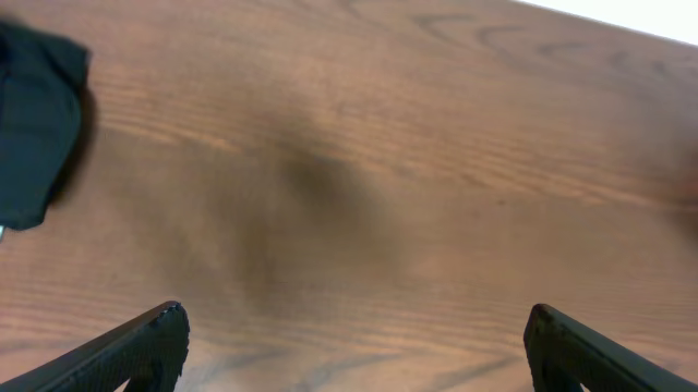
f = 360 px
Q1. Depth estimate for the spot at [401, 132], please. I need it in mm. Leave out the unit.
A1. 412

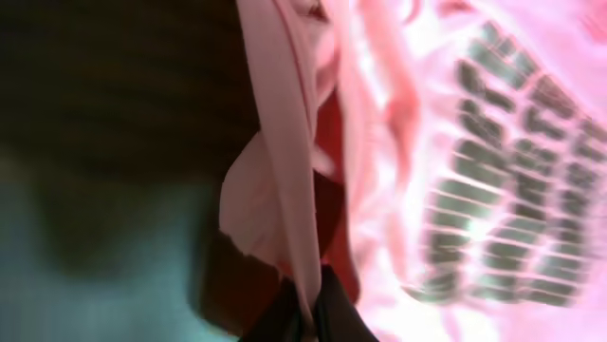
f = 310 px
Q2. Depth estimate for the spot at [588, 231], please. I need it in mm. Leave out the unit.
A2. 272

